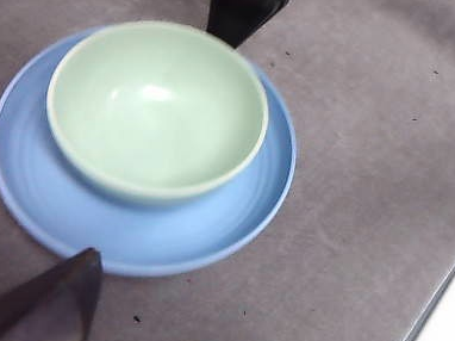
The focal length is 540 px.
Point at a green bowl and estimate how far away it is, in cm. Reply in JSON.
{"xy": [159, 111], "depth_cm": 43.6}
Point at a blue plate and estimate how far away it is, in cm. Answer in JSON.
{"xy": [141, 240], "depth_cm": 38.6}
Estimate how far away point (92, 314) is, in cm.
11.8
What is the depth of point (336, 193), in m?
0.470
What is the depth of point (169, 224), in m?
0.396
